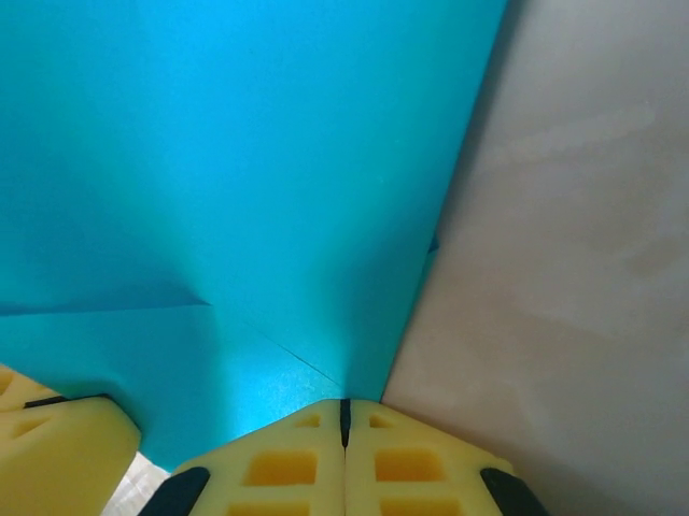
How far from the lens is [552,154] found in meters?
0.053

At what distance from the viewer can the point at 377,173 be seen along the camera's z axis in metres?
0.062

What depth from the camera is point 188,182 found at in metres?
0.075

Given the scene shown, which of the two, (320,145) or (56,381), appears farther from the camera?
(56,381)

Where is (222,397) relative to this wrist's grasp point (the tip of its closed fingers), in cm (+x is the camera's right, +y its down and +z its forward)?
(-2.8, -0.5, 0.1)

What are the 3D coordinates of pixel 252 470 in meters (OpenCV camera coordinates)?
(-0.015, 0.033, 0.067)

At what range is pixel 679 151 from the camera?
0.147 feet

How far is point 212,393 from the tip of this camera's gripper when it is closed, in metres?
0.031

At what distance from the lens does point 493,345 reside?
6.7cm

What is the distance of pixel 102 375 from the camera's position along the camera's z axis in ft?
0.287

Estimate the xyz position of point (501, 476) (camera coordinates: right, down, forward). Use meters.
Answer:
(0.022, 0.031, 0.060)

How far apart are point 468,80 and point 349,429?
2.34 inches

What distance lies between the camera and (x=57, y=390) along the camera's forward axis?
90 millimetres

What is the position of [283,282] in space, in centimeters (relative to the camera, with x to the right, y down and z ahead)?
(-1.1, 0.4, 7.9)

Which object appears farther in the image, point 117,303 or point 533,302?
point 117,303

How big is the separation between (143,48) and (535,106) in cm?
5.7

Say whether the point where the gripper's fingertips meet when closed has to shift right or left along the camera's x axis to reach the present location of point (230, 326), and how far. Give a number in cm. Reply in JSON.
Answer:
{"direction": "left", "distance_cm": 2.4}

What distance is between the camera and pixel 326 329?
80mm

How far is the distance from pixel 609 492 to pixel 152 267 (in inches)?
3.38

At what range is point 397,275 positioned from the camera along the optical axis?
2.76 inches

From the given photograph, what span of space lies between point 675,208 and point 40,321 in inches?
3.93

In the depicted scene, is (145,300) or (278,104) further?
(145,300)

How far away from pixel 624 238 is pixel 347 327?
4.6 centimetres
